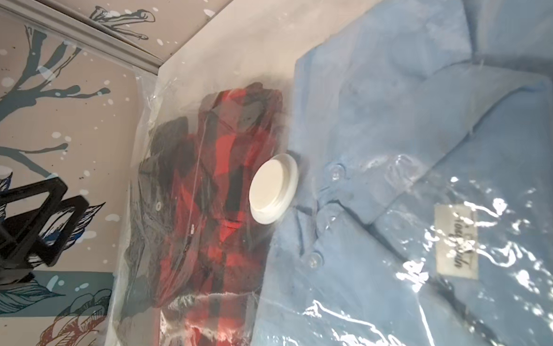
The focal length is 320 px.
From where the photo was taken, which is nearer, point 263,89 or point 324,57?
point 324,57

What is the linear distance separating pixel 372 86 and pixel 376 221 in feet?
0.28

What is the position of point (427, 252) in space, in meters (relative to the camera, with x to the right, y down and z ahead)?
(0.081, 0.040, 0.163)

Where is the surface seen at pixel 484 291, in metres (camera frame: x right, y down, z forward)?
(0.101, 0.053, 0.146)

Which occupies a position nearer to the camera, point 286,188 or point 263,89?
point 286,188

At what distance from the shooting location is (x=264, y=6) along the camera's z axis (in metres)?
0.40

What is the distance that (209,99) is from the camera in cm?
39.5

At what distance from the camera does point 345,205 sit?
0.20 metres

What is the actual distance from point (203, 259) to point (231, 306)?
0.207 ft

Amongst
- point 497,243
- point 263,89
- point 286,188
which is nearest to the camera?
point 497,243

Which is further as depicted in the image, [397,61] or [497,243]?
[397,61]

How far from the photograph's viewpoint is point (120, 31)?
702mm

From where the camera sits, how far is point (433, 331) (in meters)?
0.15

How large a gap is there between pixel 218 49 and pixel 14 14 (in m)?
0.45

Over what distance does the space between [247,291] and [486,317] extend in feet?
0.55

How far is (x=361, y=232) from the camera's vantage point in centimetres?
18.9

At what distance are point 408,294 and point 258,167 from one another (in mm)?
161

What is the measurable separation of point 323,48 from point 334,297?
0.18 metres

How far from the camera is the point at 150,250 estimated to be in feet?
1.39

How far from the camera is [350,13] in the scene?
271 mm

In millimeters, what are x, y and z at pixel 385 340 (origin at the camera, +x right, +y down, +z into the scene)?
(60, 86, 167)

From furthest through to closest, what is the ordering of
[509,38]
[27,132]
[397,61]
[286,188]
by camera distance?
1. [27,132]
2. [286,188]
3. [397,61]
4. [509,38]

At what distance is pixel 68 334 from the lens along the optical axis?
662 millimetres
